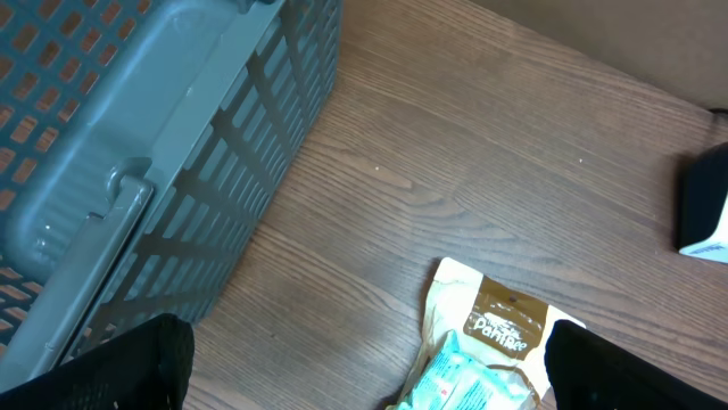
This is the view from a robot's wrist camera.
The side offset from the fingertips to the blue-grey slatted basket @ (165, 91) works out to 9.0 in to the left.
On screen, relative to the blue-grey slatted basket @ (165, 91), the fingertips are lower.
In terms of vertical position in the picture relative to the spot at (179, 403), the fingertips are further up.
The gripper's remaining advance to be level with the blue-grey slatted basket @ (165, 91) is 14.3 in.
